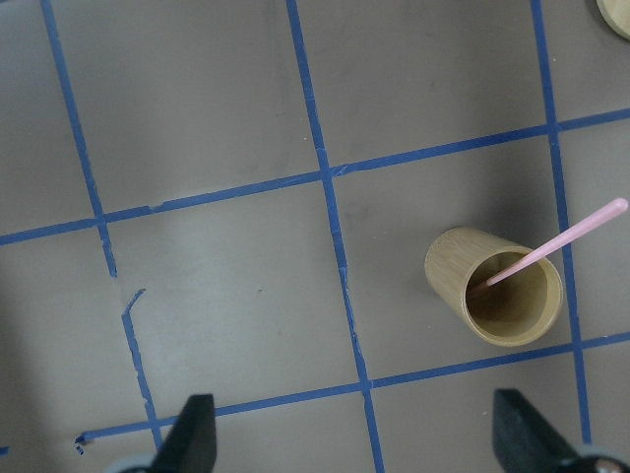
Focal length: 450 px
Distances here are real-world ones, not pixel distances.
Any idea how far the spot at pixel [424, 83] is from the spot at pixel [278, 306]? about 28.1 cm
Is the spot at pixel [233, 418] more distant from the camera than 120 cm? no
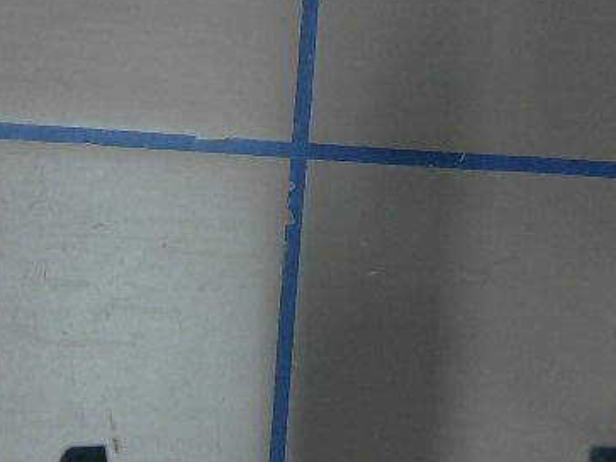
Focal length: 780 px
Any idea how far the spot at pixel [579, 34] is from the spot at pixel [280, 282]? about 23.9 cm
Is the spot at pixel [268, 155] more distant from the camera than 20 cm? yes
